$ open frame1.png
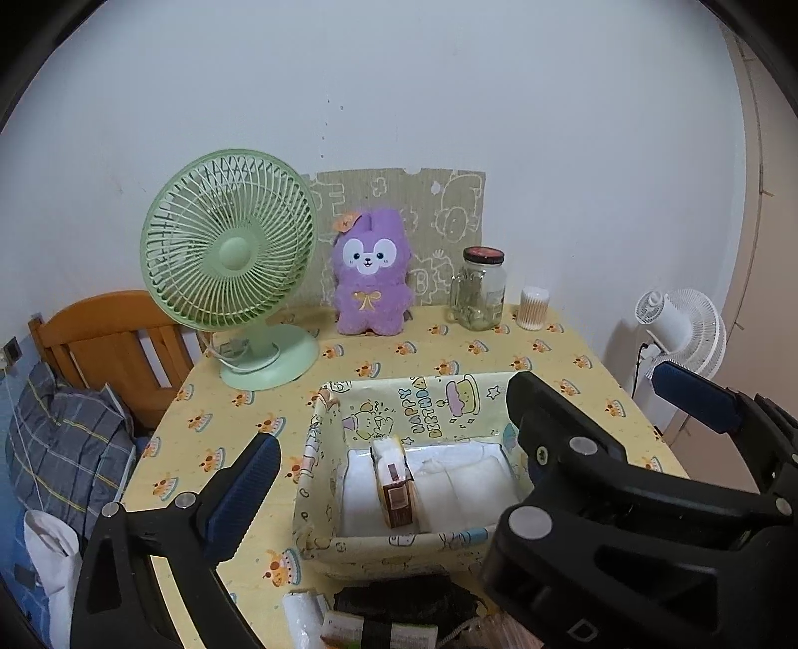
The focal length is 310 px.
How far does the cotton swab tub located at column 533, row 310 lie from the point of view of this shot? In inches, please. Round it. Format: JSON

{"result_in": 21}

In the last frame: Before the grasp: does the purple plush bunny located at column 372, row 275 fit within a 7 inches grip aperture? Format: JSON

{"result": true}

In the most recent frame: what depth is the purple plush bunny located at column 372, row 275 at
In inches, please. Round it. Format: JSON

{"result_in": 19}

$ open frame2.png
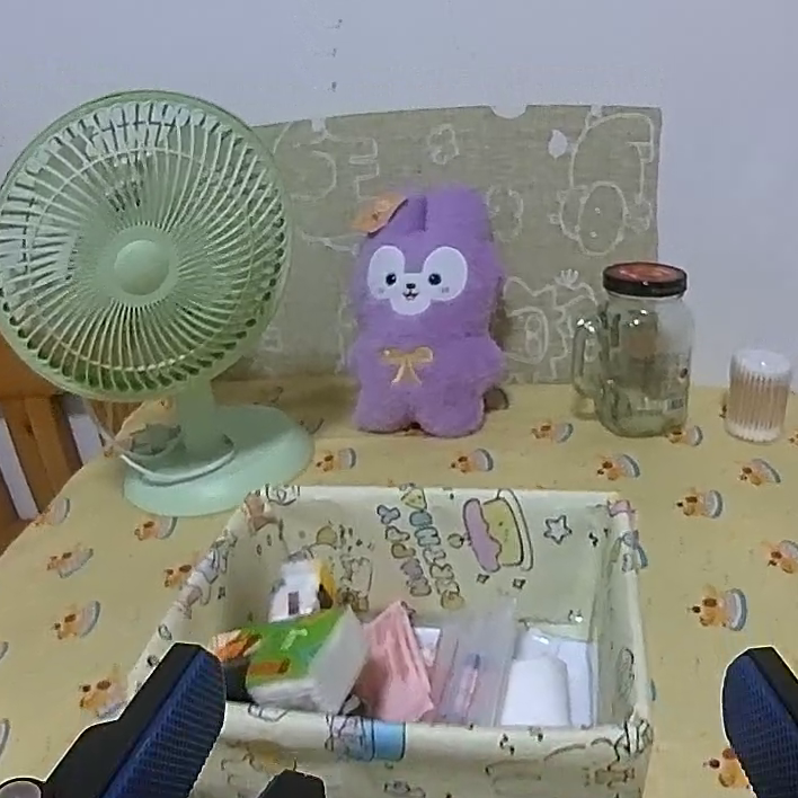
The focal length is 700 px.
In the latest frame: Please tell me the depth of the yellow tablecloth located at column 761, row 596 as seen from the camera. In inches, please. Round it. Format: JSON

{"result_in": 16}

